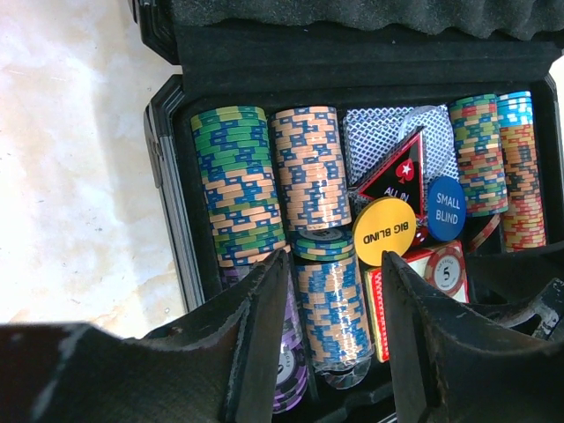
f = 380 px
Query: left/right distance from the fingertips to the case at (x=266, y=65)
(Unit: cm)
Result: Roughly 3.2cm to the left.
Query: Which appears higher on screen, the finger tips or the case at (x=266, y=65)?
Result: The case at (x=266, y=65) is higher in the photo.
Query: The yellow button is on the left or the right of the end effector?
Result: Confirmed: right.
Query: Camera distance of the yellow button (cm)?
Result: Close to 24.8cm.
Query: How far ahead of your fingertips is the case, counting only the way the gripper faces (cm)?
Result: Close to 8.8cm.
